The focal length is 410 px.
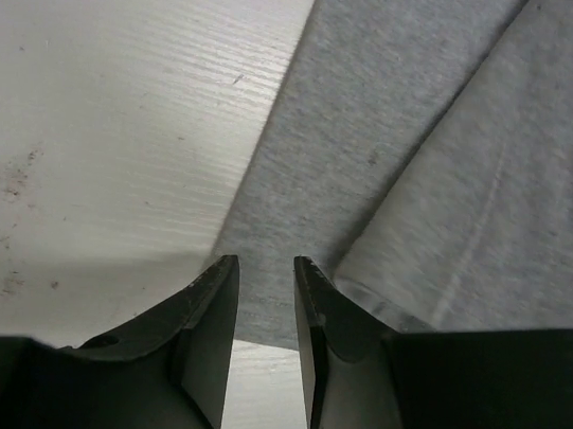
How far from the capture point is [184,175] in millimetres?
159

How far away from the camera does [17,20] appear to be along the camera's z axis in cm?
12.8

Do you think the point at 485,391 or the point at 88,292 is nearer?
the point at 485,391

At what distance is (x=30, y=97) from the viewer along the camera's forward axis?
0.13 m

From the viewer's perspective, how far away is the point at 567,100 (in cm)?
23.3

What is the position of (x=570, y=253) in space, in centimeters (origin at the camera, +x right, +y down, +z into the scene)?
(17.2, 2.4, 25.1)

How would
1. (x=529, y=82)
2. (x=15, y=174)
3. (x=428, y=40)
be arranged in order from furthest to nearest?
(x=529, y=82), (x=428, y=40), (x=15, y=174)

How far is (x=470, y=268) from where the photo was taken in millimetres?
222

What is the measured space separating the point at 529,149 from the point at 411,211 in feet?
0.28

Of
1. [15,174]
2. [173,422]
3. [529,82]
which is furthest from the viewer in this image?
[529,82]

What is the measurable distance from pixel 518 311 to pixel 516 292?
0.01 meters

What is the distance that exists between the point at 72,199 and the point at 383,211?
134mm

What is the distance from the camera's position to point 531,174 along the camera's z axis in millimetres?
232

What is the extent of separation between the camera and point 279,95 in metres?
0.17

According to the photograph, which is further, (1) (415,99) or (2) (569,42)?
(2) (569,42)

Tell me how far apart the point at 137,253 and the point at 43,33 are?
81 mm

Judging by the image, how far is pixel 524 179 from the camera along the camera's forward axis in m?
0.23

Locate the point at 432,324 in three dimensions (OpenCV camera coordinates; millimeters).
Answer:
(76, 57, 216)

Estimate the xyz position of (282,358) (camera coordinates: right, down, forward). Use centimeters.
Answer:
(-0.2, 6.8, 19.4)

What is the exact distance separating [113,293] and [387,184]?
0.13 m

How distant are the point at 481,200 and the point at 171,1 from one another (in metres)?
0.18

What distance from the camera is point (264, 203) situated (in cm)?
17.5

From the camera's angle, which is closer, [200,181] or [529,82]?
[200,181]
